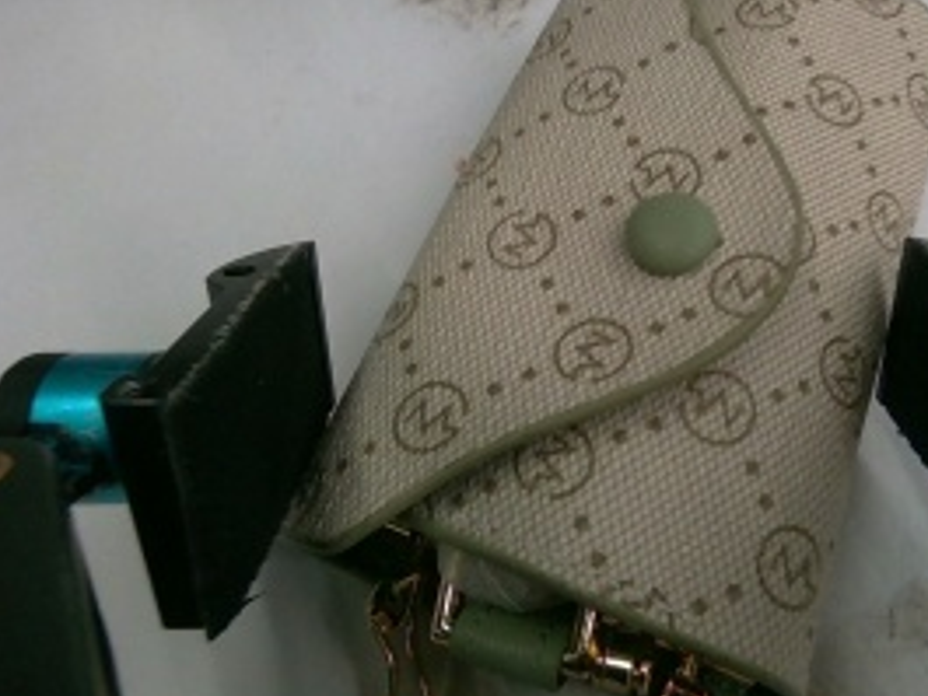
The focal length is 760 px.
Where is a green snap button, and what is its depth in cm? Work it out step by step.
Pixel: (674, 232)
Edges: (639, 264), (703, 199)
Span in the image = √((703 − 639)² + (264 − 199)²) = 91 px
Actual span ≈ 1.0 cm
Depth = focal length × actual span ÷ span in the image = 760 × 1.0 ÷ 91 = 8.4 cm
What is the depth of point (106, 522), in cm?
10.2
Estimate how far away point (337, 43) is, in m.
0.146
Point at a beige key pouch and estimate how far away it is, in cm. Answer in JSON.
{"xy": [593, 424], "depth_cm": 7.7}
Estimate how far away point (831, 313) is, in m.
0.087
